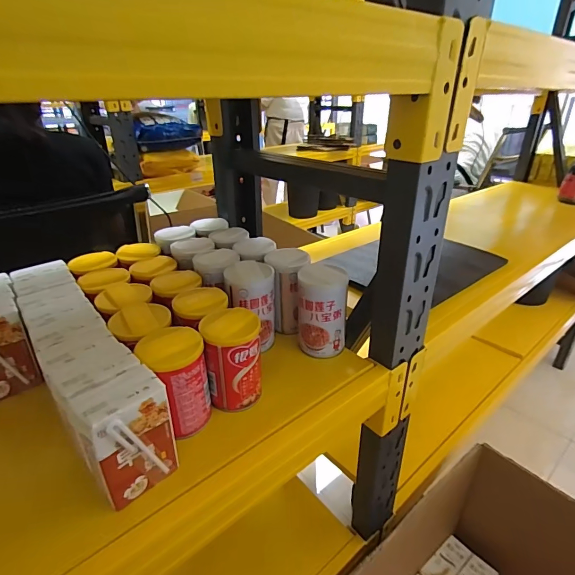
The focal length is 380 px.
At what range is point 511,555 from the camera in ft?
2.68

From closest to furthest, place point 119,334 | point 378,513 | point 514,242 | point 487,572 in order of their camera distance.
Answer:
point 119,334 < point 378,513 < point 487,572 < point 514,242

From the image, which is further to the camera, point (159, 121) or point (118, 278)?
point (159, 121)

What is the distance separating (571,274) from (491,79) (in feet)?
4.00

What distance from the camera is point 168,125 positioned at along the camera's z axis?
1435 millimetres

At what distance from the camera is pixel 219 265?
0.53 metres

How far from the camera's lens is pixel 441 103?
0.36m

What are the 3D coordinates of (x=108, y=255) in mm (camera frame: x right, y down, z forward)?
(-264, -48, 559)

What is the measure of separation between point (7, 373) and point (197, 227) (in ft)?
1.09

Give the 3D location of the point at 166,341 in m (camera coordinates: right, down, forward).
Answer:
(-0.120, 0.054, 0.378)

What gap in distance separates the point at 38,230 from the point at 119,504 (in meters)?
0.88

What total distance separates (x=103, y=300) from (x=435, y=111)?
418mm

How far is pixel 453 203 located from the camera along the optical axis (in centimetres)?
169.0

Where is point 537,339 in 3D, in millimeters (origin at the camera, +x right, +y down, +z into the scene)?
(907, 189, 1372)

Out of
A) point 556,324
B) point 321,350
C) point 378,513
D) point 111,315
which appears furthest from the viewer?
point 556,324

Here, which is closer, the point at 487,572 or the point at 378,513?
the point at 378,513

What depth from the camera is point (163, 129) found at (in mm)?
1417

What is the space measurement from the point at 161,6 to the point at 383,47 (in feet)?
0.57

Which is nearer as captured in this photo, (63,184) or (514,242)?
(63,184)

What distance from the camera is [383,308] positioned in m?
0.46

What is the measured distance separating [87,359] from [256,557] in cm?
46.8

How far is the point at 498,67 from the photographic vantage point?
0.41m

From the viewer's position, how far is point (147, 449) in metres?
0.33
